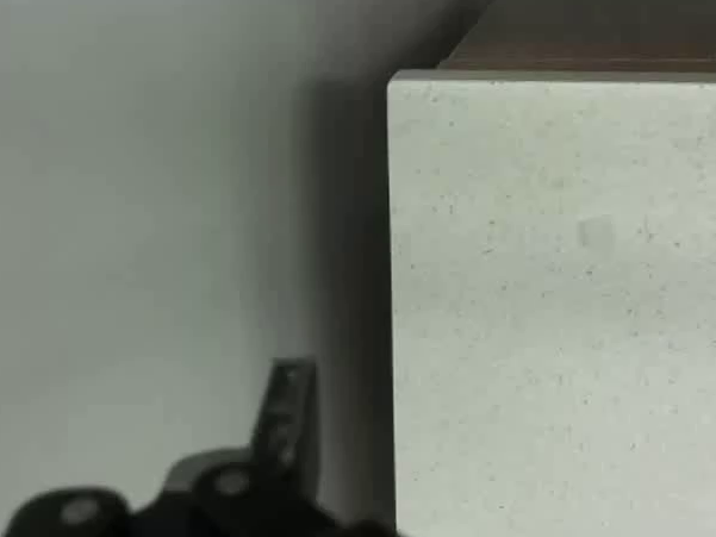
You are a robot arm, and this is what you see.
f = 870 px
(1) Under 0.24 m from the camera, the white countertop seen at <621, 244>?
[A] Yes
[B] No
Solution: B
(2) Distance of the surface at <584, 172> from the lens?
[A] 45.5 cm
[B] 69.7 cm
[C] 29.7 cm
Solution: A
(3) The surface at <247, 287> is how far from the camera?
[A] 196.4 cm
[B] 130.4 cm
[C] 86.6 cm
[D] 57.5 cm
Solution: D
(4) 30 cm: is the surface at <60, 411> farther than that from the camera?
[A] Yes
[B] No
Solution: A
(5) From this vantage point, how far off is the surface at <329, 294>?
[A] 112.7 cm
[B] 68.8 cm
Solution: B
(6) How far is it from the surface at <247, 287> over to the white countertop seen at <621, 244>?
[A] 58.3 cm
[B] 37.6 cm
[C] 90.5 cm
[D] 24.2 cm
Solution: D
